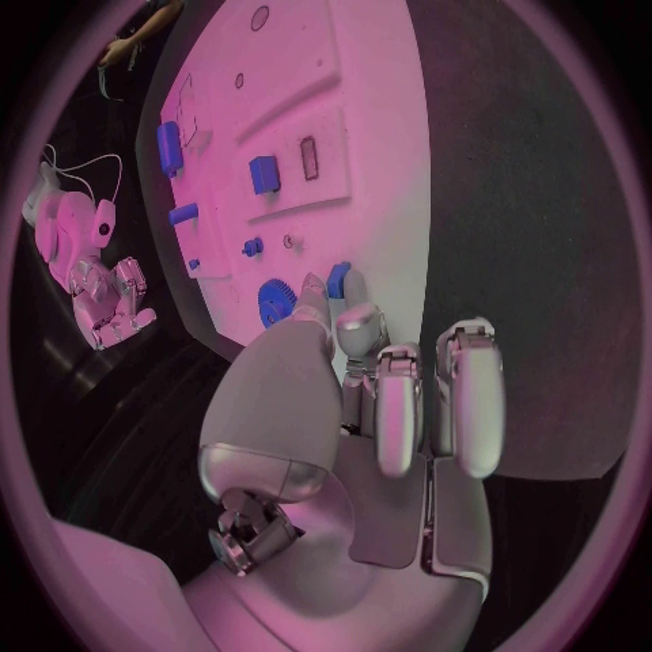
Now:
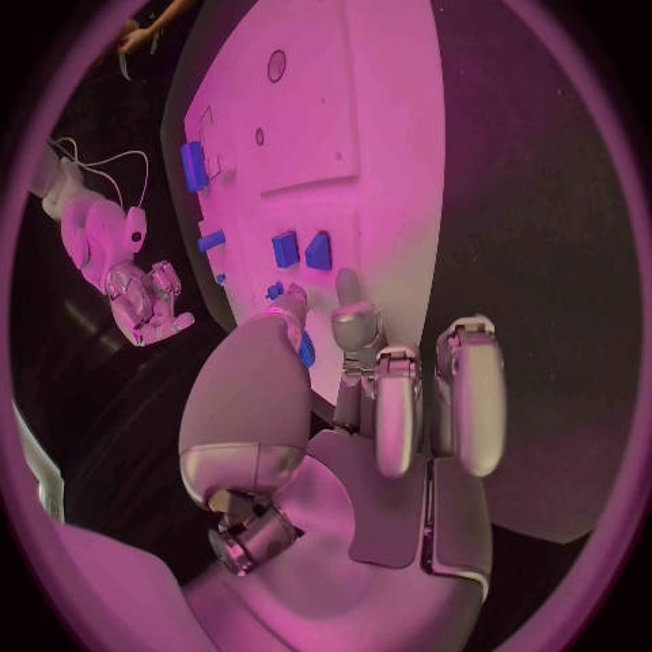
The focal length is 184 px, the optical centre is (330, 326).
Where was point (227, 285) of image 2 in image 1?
[201, 274]
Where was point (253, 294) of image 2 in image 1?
[229, 271]
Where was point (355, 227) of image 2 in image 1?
[340, 124]
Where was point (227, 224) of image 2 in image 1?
[200, 195]
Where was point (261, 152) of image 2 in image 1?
[240, 95]
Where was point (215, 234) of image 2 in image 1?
[186, 207]
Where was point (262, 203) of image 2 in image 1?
[239, 150]
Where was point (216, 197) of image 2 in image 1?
[190, 174]
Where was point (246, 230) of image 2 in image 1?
[221, 192]
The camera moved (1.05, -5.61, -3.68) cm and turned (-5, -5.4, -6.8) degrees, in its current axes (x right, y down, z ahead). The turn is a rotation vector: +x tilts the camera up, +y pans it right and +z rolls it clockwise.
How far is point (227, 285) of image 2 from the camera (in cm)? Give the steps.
In image 1: (201, 274)
Lens distortion: too large to triangulate
Depth by eye ~ 30.2 cm
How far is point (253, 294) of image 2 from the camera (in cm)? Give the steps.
In image 1: (229, 271)
Lens distortion: too large to triangulate
Depth by eye ~ 26.8 cm
